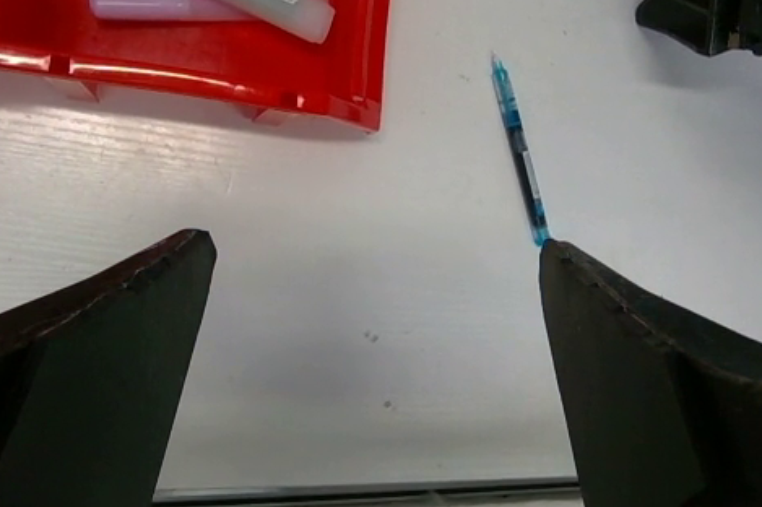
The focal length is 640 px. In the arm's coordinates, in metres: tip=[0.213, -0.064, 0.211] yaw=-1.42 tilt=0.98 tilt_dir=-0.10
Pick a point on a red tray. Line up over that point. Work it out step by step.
Red tray: pixel (173, 80)
Where the gripper would land: (259, 224)
Offset right in the picture: about -0.046 m
Offset up in the picture: about 0.060 m
Picture right, in the arm's axes = (cos(yaw), sin(yaw)) = (cos(-1.42), sin(-1.42)) = (0.150, -0.989)
Picture up, in the arm's axes = (-sin(yaw), cos(yaw)) = (0.989, 0.150)
Move = offset right * picture right + offset up * picture up = -0.046 * (0.150, -0.989) + 0.060 * (0.989, 0.150) = (0.052, 0.054) m
New position = tip + move = (0.213, -0.064) + (0.052, 0.054) = (0.265, -0.010) m
Length of the move = sqrt(0.052^2 + 0.054^2) = 0.075 m
Lined up already (within 0.02 m)? 0.075 >= 0.02, so no
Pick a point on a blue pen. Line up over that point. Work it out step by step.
Blue pen: pixel (515, 147)
Where the gripper would land: (259, 224)
Offset right in the picture: about 0.151 m
Offset up in the picture: about 0.047 m
Picture right, in the arm's axes = (cos(yaw), sin(yaw)) = (cos(-1.42), sin(-1.42)) = (0.150, -0.989)
Picture up, in the arm's axes = (-sin(yaw), cos(yaw)) = (0.989, 0.150)
Move = offset right * picture right + offset up * picture up = 0.151 * (0.150, -0.989) + 0.047 * (0.989, 0.150) = (0.069, -0.142) m
New position = tip + move = (0.213, -0.064) + (0.069, -0.142) = (0.282, -0.206) m
Length of the move = sqrt(0.069^2 + (-0.142)^2) = 0.158 m
Lined up already (within 0.02 m)? 0.158 >= 0.02, so no
